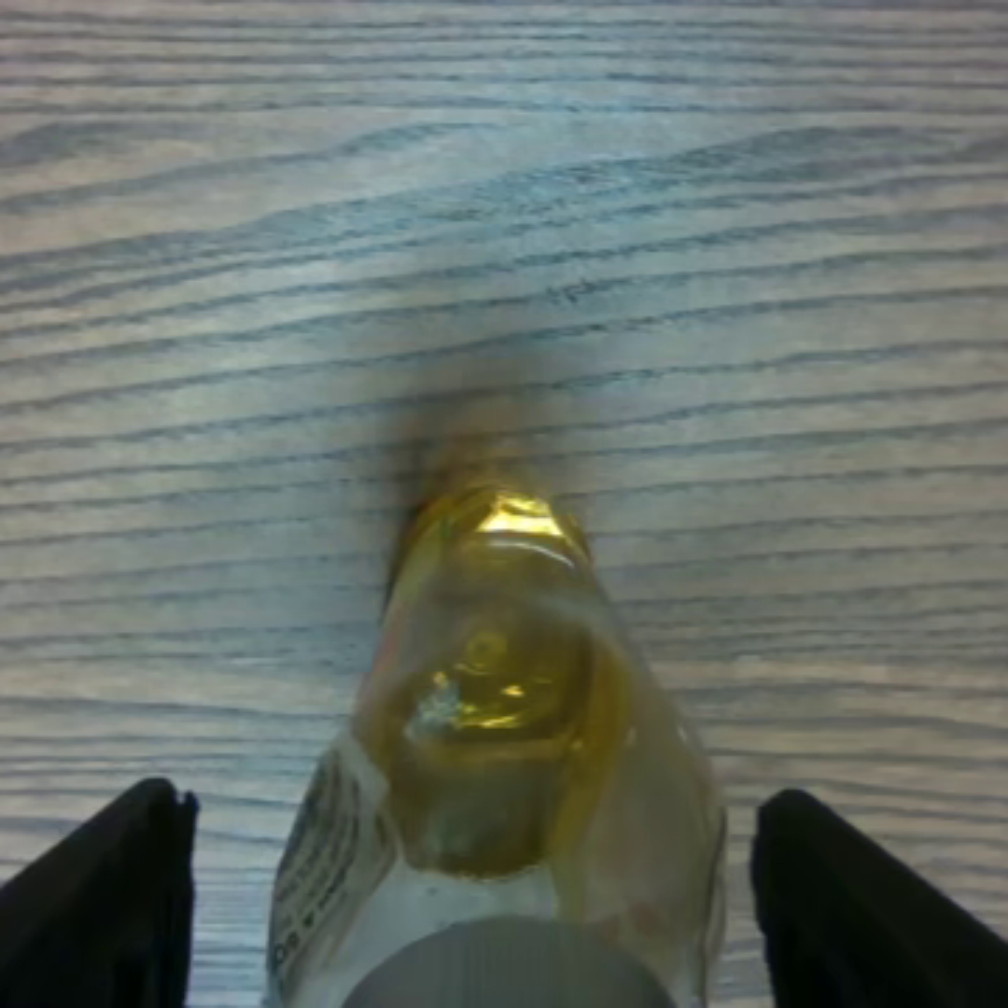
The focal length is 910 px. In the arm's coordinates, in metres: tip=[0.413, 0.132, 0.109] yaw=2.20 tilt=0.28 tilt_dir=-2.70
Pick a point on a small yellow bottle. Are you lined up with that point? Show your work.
Small yellow bottle: pixel (511, 802)
Going straight down, the gripper lands at: (496, 834)
Gap right in the image ≈ 0.001 m
Gap up in the image ≈ 0.012 m
Image right, in the arm's axes = (cos(yaw), sin(yaw)) = (cos(2.20), sin(2.20)) = (-0.589, 0.808)
Image up, in the arm's axes = (-sin(yaw), cos(yaw)) = (-0.808, -0.589)
Move = gap right × image right + gap up × image up = 0.001 × (-0.589, 0.808) + 0.012 × (-0.808, -0.589) = (-0.010, -0.006) m
Target = tip + move = (0.413, 0.132) + (-0.010, -0.006) = (0.403, 0.126) m
Length of the move = √((-0.010)² + (-0.006)²) = 0.012 m
Lined up (within 0.02 m)? 0.012 < 0.02, so yes
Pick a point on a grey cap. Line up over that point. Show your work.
Grey cap: pixel (511, 961)
Going straight down, the gripper lands at: (496, 834)
Gap right in the image ≈ 0.001 m
Gap up in the image ≈ 0.006 m, ignoring height (the point only appears below the landing spot because of the viewpoint)
Image right, in the arm's axes = (cos(yaw), sin(yaw)) = (cos(2.20), sin(2.20)) = (-0.589, 0.808)
Image up, in the arm's axes = (-sin(yaw), cos(yaw)) = (-0.808, -0.589)
Move = gap right × image right + gap up × image up = 0.001 × (-0.589, 0.808) + 0.006 × (-0.808, -0.589) = (-0.005, -0.003) m
Target = tip + move = (0.413, 0.132) + (-0.005, -0.003) = (0.408, 0.129) m
Length of the move = √((-0.005)² + (-0.003)²) = 0.006 m
Lined up to begin with (within 0.02 m)? 0.006 < 0.02, so yes
